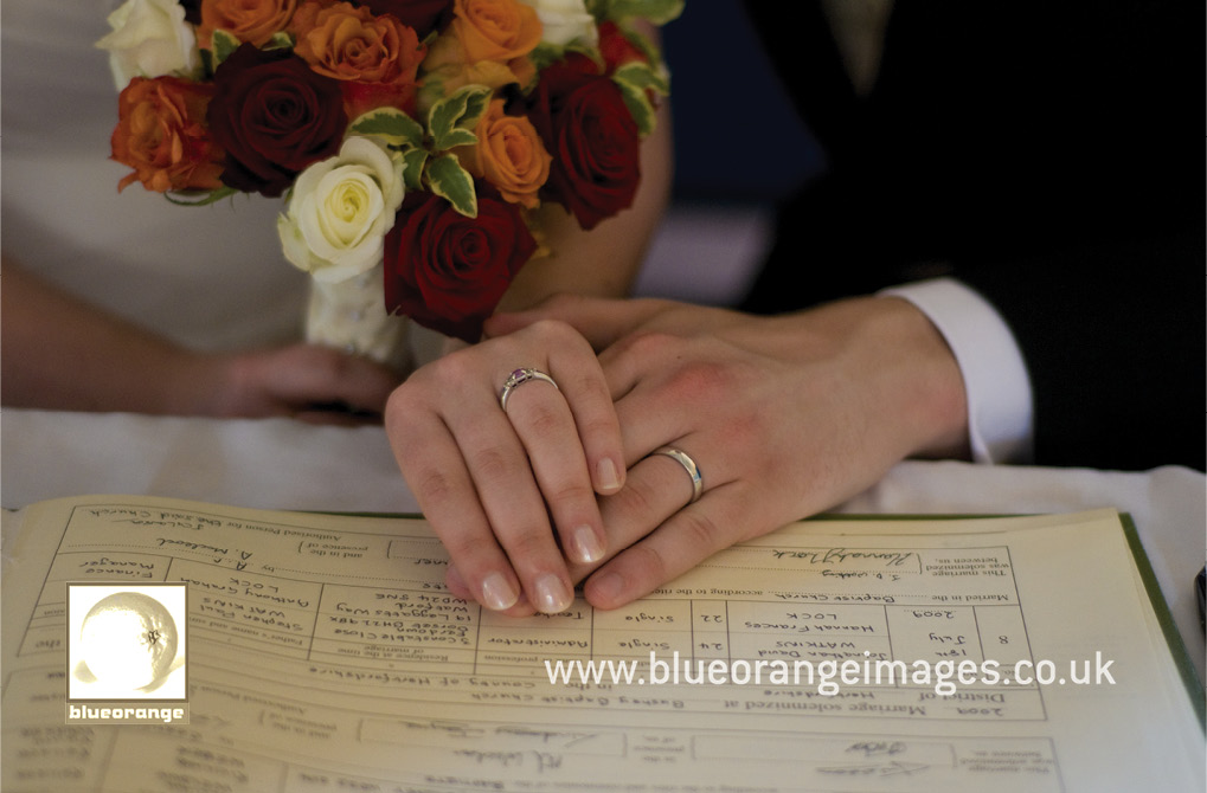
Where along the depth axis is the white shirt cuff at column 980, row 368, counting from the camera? 55.3cm
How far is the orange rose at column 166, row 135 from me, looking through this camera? 44.3cm
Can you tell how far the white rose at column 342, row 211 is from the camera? 44.2cm
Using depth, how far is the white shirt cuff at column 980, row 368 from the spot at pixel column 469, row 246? 24.1cm
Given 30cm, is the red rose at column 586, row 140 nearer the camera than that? no
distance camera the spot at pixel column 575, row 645 43.1cm
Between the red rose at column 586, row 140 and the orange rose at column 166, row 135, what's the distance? 15.3cm
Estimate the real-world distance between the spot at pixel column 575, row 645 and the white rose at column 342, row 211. 17.4cm
